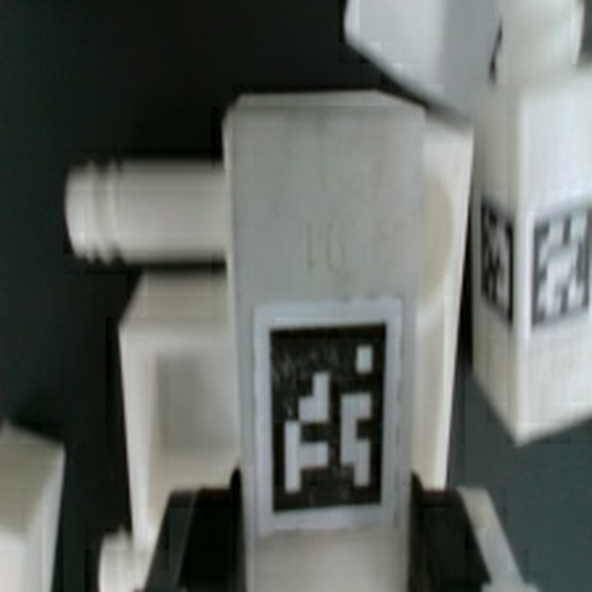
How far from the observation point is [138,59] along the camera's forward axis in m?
0.135

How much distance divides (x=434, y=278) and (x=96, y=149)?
0.368 ft

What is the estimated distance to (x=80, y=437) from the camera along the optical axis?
0.511 ft

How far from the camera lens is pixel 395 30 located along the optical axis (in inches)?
5.56

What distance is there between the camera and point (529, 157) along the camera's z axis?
0.126 meters

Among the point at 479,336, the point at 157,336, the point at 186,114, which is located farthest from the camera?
the point at 479,336

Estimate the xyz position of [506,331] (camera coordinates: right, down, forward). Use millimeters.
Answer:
(69, 8, 141)

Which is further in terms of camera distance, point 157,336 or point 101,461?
point 101,461

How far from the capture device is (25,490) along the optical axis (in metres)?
0.139

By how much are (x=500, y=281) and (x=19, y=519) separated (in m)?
0.162

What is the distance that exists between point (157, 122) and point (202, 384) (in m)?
0.054

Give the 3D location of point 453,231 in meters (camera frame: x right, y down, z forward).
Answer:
(0.046, -0.010, 0.126)

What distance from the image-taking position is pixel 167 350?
0.395 feet

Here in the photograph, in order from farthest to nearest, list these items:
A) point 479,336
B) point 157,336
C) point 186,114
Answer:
point 479,336, point 186,114, point 157,336

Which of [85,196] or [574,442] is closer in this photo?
[85,196]

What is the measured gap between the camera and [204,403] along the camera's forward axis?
156 mm

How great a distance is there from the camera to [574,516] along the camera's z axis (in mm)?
186

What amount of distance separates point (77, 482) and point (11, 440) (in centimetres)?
2.4

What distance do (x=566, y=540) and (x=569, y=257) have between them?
96 millimetres

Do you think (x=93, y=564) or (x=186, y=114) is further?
(x=93, y=564)

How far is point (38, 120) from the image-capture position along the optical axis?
135 millimetres

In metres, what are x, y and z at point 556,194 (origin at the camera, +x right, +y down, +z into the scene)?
(0.078, -0.017, 0.128)

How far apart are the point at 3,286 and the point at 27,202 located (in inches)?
0.77
